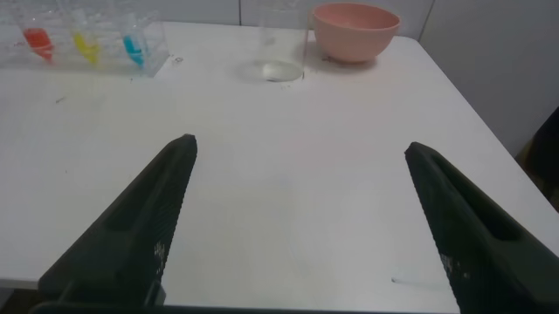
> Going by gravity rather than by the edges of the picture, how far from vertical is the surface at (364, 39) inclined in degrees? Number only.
20
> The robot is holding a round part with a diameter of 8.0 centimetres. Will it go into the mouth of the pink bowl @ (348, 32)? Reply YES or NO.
YES.
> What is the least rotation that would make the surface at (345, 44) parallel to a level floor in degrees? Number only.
68
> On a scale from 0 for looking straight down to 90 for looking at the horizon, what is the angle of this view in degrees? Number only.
47
